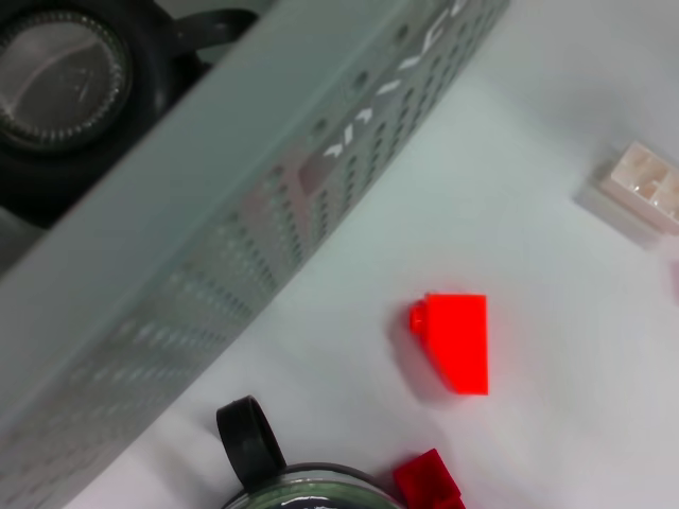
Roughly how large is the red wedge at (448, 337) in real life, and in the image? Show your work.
True size ≈ 3.2 cm
Edges: (448, 294), (448, 389)
Size in the image = 389 − 294 = 95 px
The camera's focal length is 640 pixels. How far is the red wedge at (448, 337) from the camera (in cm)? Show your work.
Distance from the camera = focal length × true size / size in the image = 640 × 3.2 / 95 = 21.6 cm
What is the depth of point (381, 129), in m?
0.148
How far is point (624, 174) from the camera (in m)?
0.216
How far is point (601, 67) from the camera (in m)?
0.233
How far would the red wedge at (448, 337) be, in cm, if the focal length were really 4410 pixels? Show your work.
Distance from the camera = focal length × true size / size in the image = 4410 × 3.2 / 95 = 148.5 cm
